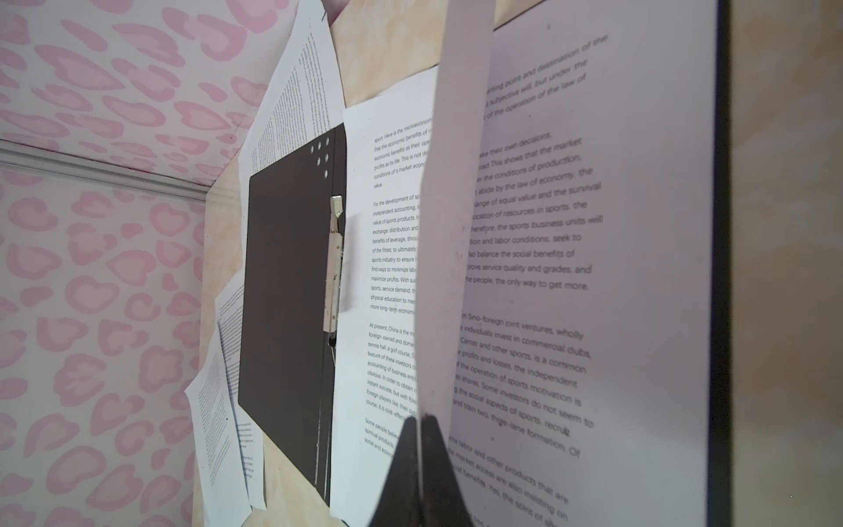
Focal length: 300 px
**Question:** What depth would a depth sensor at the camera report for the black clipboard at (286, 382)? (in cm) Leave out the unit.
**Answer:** 31.4

